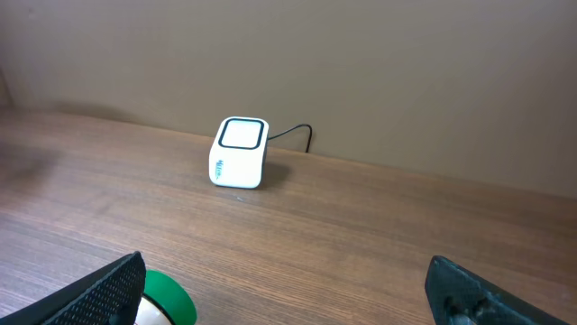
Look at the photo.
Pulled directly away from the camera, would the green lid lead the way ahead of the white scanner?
No
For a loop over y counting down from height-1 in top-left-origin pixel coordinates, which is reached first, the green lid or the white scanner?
The green lid
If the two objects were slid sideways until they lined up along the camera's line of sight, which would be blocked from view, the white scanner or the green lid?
The white scanner
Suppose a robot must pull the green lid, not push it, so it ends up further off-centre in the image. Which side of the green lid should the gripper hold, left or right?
Left
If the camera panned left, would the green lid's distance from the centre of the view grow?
No
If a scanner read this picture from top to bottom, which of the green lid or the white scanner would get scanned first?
The white scanner
